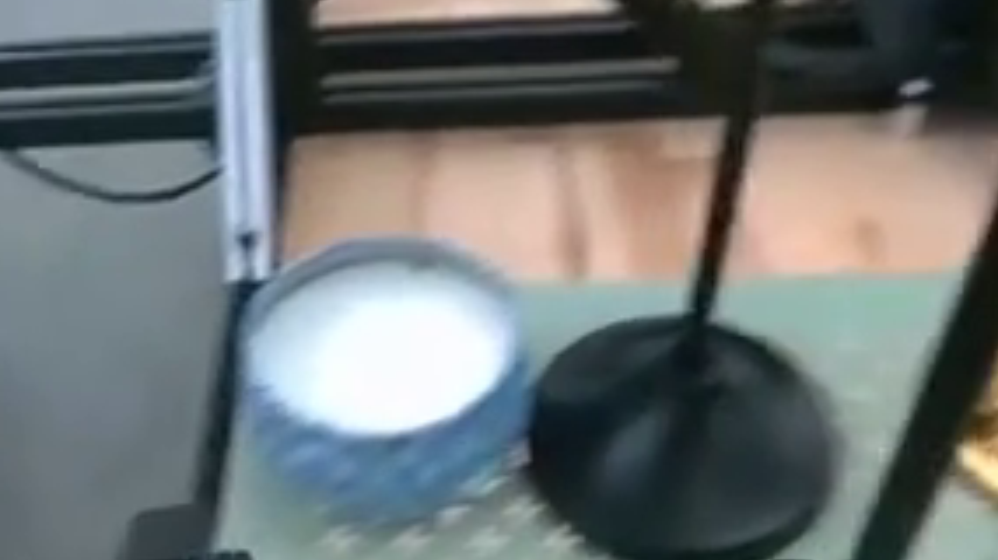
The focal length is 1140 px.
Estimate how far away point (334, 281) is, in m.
0.252
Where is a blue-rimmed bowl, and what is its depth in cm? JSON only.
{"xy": [383, 351], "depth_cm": 23.5}
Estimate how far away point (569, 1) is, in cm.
63.4
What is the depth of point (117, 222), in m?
1.853
